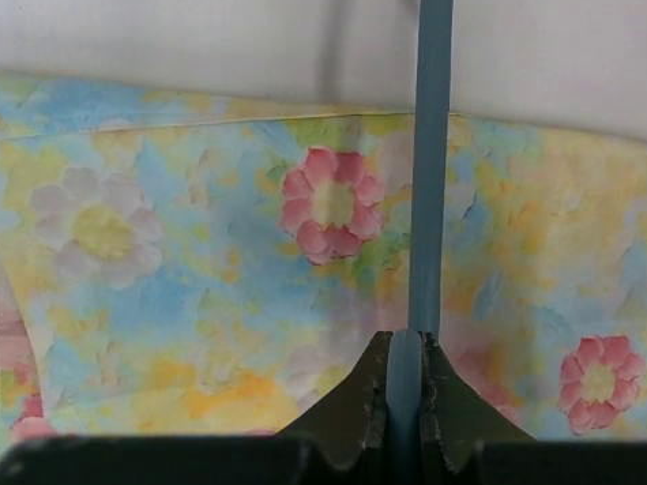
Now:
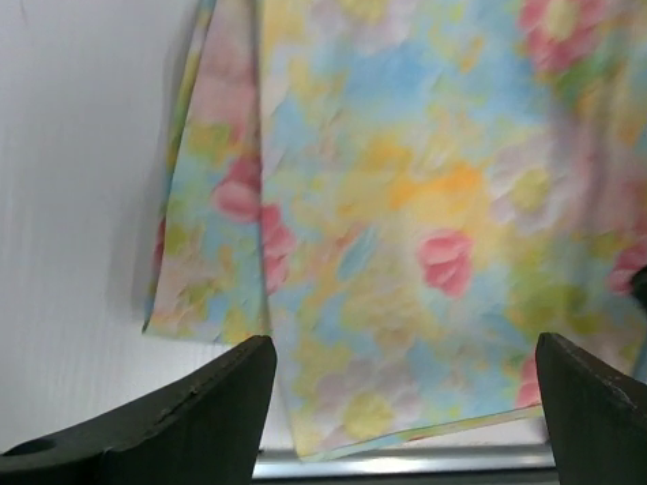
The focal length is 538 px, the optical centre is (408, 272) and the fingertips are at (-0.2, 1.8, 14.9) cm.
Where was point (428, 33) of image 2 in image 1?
[182, 254]
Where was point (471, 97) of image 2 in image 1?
[245, 306]
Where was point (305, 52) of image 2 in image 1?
[62, 297]
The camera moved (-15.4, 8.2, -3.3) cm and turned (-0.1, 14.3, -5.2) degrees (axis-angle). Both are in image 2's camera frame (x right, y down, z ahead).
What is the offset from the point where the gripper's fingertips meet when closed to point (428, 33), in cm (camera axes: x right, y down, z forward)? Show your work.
In image 1: (182, 254)
Lens distortion: small
Without the rotation = (182, 254) rotated by (0.1, -14.3, 5.2) degrees = (5, 220)
Shift in x = 5 − 428 = -423 px
Pixels from centre = 5 − 408 = -403 px
Depth = (focal length × move right − pixels from centre × move ahead) ÷ shift = (538 × (-15.4) − (-403) × (-3.3)) ÷ (-423) = (-8285.2 − 1329.9) ÷ (-423) = -9615.1 ÷ (-423) = 22.7 cm
Right of the camera = (x − centre x) × depth ÷ focal length = (428 − 408) × 22.7 ÷ 538 = 0.8 cm
Down from the camera = (y − centre y) × depth ÷ focal length = (33 − 272) × 22.7 ÷ 538 = -10.1 cm
Offset = (right, down, depth) − fingertips = (0.8, -10.1, 22.7) − (-0.2, 1.8, 14.9) = (1.0, -11.9, 7.8) cm
If I closed now, would that point be between the fingertips? no
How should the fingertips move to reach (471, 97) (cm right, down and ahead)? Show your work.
In image 1: (245, 306)
Lens distortion: small
Without the rotation = (245, 306) rotated by (0.1, -14.3, 5.2) degrees = (80, 286)
Shift in x = 80 − 471 = -391 px
Pixels from centre = 80 − 408 = -328 px
Depth = (focal length × move right − pixels from centre × move ahead) ÷ shift = (538 × (-15.4) − (-328) × (-3.3)) ÷ (-391) = (-8285.2 − 1082.4) ÷ (-391) = -9367.6 ÷ (-391) = 24.0 cm
Right of the camera = (x − centre x) × depth ÷ focal length = (471 − 408) × 24.0 ÷ 538 = 2.8 cm
Down from the camera = (y − centre y) × depth ÷ focal length = (97 − 272) × 24.0 ÷ 538 = -7.8 cm
Offset = (right, down, depth) − fingertips = (2.8, -7.8, 24.0) − (-0.2, 1.8, 14.9) = (3.0, -9.6, 9.1) cm
If I closed now, would that point be between the fingertips? no
